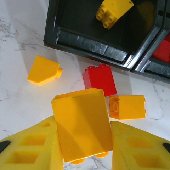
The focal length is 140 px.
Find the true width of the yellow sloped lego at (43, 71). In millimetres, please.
My estimate is 32mm.
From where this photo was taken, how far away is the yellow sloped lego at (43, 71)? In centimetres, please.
Around 16.0cm.
